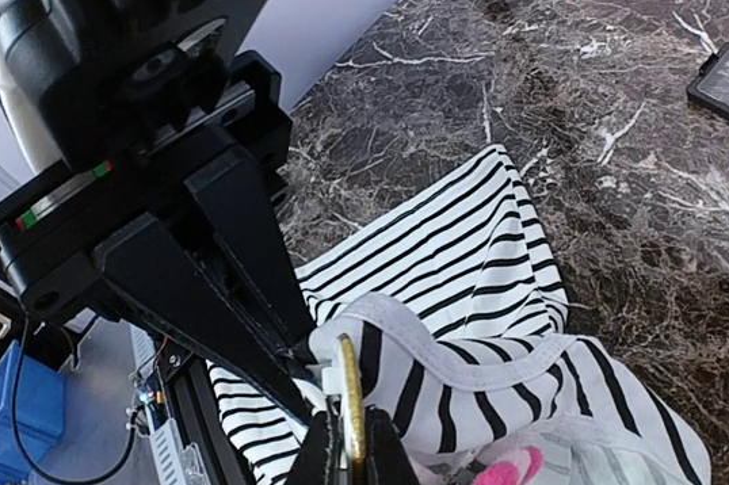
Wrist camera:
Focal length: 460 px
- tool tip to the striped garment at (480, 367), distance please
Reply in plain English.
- That's about 2.5in.
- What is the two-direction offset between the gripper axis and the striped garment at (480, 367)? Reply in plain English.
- Move the gripper 1.6in to the right and 1.0in down.
